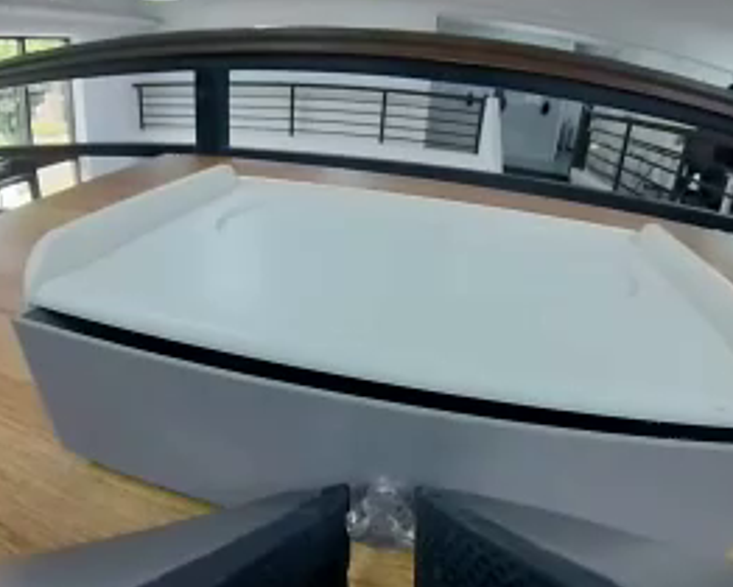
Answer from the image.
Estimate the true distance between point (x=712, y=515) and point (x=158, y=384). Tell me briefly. ~7.0 in
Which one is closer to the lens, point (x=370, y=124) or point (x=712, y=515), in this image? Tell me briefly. point (x=712, y=515)
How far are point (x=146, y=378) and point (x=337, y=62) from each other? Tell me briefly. The distance is about 27.3 in.
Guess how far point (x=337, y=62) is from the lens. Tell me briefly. Roughly 26.4 in.
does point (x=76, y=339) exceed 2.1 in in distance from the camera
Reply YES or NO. YES
